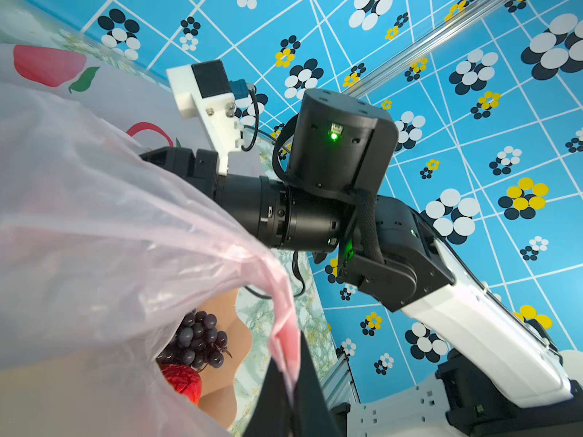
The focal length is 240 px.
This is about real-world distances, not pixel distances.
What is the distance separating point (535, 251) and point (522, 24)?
1.782 feet

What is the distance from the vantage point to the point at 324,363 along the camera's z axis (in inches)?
27.14

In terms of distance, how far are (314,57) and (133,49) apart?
1.410 feet

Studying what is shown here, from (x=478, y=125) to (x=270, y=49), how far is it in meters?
0.579

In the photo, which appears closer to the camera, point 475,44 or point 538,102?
point 538,102

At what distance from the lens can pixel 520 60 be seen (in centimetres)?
60.3

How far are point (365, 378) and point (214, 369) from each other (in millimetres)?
569

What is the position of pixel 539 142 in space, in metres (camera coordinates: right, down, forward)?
(0.596, -0.171, 0.583)

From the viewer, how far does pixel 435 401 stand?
33.5cm

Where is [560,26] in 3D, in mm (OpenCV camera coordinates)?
(653, -437, 566)

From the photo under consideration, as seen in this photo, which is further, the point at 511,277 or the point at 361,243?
the point at 511,277

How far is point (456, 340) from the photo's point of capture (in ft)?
0.746

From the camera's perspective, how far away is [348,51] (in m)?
0.659

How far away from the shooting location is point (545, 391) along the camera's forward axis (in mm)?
228

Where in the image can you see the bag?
[75, 227]

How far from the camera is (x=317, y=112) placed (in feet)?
0.519

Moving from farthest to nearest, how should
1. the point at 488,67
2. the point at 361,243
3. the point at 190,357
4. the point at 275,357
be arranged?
the point at 488,67, the point at 190,357, the point at 361,243, the point at 275,357

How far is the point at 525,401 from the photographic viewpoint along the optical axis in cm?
24.1
